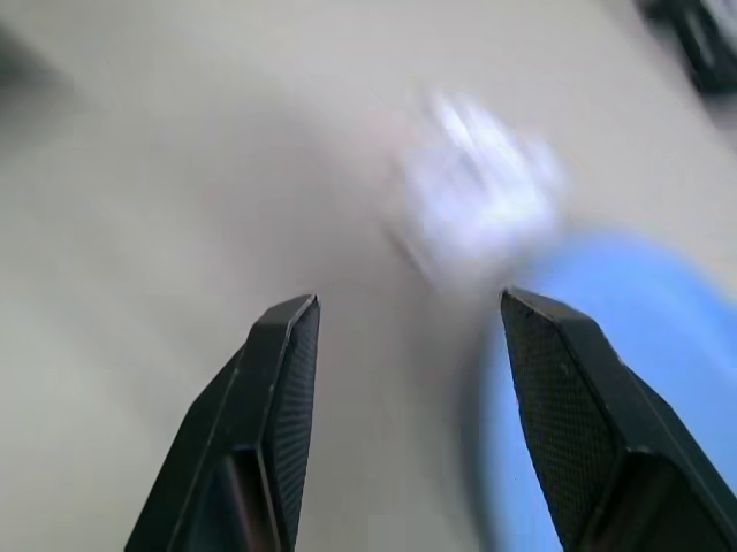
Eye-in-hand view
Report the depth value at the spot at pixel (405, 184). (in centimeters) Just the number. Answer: 19.9
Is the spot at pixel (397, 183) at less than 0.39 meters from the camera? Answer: Yes
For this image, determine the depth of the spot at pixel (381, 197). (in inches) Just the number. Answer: 7.5
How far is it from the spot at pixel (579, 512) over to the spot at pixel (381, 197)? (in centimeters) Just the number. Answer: 14.4
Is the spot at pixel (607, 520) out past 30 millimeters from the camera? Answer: Yes
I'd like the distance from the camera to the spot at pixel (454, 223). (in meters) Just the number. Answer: 0.201
